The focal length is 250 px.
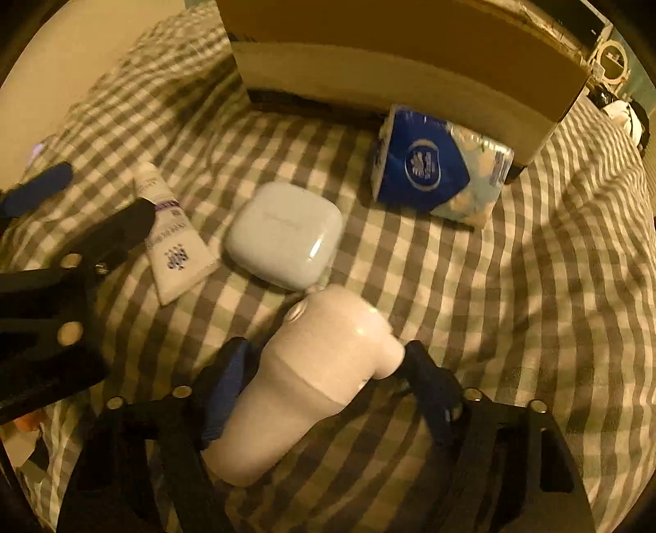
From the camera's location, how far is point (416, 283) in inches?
4.67

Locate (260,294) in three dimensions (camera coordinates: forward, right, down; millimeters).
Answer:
(107, -29, 8)

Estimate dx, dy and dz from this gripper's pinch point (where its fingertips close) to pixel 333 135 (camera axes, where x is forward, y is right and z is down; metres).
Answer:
(0.007, 0.003, -0.122)

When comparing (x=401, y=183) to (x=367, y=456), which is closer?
(x=367, y=456)

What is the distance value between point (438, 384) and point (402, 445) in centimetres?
2.8

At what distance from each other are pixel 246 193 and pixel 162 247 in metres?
0.05

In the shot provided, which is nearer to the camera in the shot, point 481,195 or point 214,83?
point 481,195

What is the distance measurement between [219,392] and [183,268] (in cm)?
5.7

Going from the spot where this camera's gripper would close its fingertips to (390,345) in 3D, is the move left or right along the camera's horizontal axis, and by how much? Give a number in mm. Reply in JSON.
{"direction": "right", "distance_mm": 22}

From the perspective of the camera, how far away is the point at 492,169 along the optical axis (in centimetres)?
9.8

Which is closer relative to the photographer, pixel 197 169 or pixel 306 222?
pixel 306 222

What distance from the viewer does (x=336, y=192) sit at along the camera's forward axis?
124 mm

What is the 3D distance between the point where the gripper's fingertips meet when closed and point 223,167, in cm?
11.8

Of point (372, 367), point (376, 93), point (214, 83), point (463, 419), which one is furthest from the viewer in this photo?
point (214, 83)

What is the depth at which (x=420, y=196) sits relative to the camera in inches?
4.48

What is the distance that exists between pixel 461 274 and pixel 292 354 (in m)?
0.10

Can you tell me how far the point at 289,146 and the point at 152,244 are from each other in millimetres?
93

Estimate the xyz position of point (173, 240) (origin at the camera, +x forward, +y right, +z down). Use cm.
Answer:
(10.4, -7.3, -1.7)

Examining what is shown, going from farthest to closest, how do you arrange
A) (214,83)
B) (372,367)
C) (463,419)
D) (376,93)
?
(214,83)
(376,93)
(372,367)
(463,419)

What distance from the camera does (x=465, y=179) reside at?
0.341 feet

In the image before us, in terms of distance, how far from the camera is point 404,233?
12.3 cm

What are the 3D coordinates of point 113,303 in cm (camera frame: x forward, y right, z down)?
(9.3, -10.7, 1.3)

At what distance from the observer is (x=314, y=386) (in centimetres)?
7.9

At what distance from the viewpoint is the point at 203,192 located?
0.12 metres

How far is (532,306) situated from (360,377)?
96 millimetres

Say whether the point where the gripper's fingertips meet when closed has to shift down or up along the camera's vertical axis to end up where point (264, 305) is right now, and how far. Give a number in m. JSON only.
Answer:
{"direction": "up", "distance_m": 0.024}

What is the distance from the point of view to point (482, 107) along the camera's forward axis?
0.287 feet
